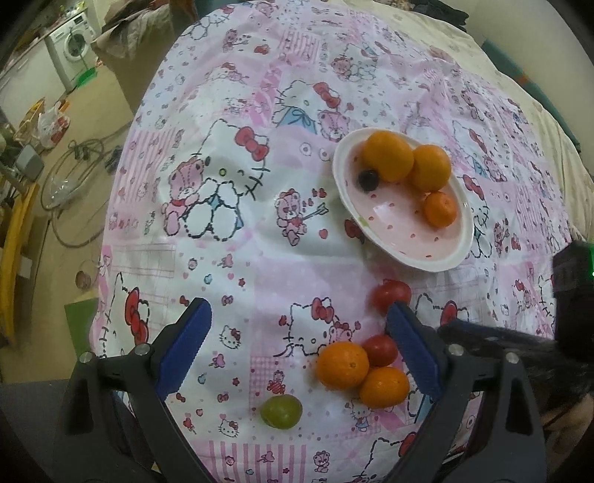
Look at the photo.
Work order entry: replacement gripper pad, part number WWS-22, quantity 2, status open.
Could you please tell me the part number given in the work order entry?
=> The part number is WWS-22.
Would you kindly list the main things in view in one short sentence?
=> There are orange fruits, red round items, a green round item, a small dark round item, a plate, a patterned cloth, a gripper and a washing machine in the background.
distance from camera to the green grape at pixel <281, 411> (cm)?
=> 13.2 cm
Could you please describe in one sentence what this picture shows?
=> A robot gripper with blue pads reaches over a cartoon-patterned cloth that holds several round fruits and a plate with more of them.
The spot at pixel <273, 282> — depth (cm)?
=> 18.7 cm
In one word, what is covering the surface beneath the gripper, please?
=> Tablecloth
